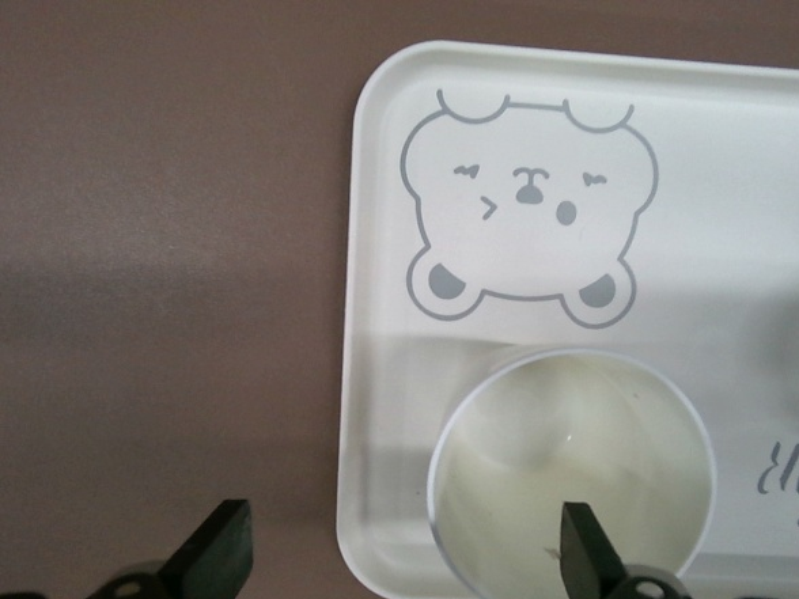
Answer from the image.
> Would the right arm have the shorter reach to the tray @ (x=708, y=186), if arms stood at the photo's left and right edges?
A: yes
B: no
A
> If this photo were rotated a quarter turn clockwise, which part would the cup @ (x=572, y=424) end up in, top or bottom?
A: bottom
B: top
A
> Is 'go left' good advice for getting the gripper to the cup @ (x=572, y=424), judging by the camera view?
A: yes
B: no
B
